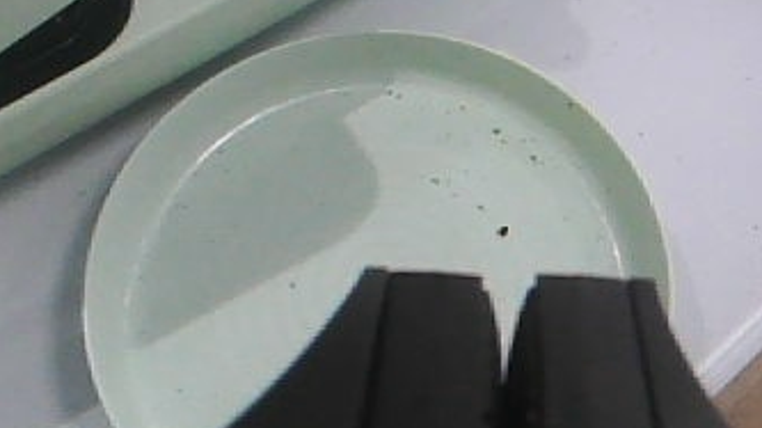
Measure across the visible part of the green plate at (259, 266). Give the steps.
Real span ~ 18.2 cm
Opposite edges: (80, 309), (604, 130)
Apparent span = sqrt((604 - 80)**2 + (309 - 130)**2) = 554 px
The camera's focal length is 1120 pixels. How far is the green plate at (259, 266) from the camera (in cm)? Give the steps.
Depth = focal length * real span / apparent span = 1120 * 18.2 / 554 = 36.8 cm
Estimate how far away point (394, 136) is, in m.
0.405
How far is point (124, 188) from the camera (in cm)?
36.4
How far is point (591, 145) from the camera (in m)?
0.402
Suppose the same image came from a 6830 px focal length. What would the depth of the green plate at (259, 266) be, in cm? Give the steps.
Depth = focal length * real span / apparent span = 6830 * 18.2 / 554 = 224.4 cm
